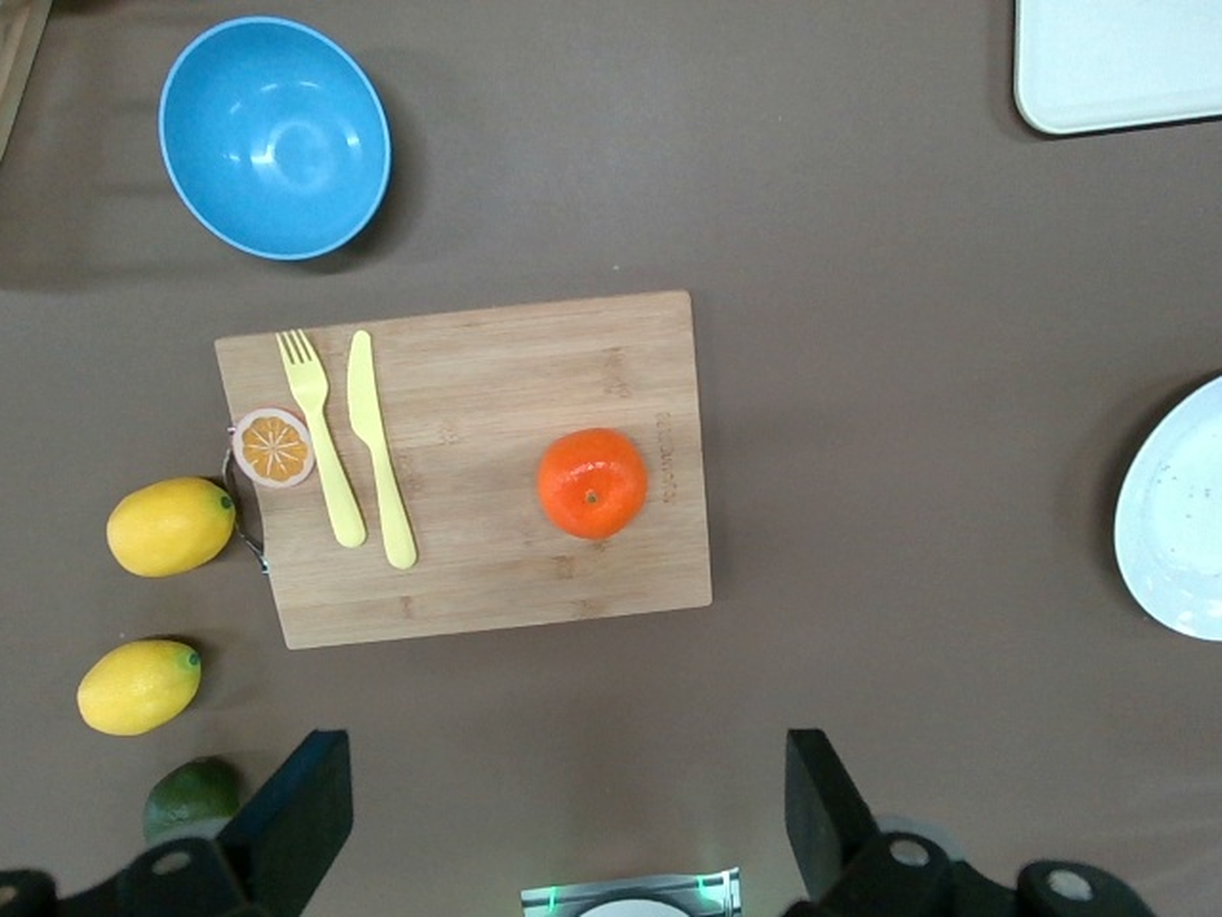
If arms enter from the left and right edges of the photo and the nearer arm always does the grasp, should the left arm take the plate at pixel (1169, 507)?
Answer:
no
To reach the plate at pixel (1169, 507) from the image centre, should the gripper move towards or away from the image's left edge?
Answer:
away from
